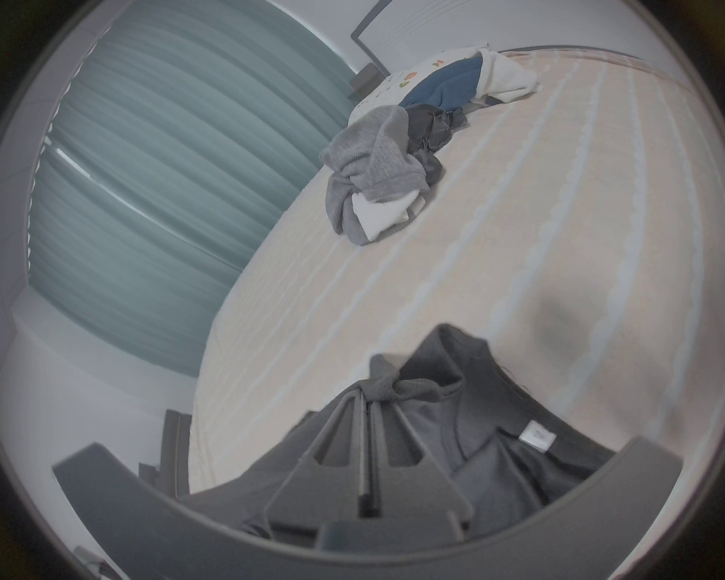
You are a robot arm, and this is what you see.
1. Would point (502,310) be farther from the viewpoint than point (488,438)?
Yep
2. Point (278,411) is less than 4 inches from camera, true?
Nope
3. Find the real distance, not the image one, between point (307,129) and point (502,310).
The distance is about 59.6 inches.
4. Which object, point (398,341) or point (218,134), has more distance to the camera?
The more distant is point (218,134).
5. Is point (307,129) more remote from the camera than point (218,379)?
Yep
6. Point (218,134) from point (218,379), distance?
Somewhere around 54.5 inches.
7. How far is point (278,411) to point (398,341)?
About 9.0 inches apart.
